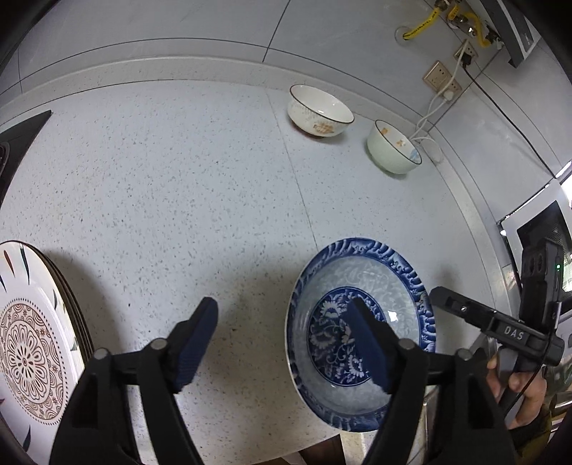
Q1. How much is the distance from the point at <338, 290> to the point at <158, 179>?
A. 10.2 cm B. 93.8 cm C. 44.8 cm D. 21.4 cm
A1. D

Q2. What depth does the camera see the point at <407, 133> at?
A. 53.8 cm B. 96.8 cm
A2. A

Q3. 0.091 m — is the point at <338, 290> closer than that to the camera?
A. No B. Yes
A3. A

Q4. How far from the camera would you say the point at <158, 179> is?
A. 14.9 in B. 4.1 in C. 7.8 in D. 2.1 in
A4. C

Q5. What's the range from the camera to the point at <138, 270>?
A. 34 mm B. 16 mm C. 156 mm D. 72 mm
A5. C

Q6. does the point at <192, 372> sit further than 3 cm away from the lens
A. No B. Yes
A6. B

